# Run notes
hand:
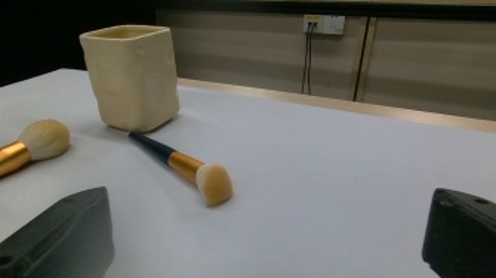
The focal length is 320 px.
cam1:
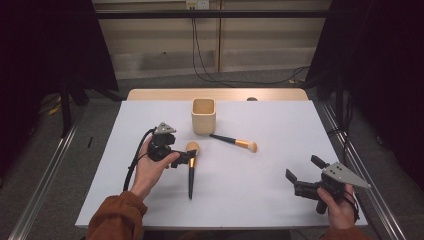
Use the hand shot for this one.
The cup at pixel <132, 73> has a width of 10 cm.
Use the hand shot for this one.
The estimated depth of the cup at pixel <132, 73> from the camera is 34 cm.
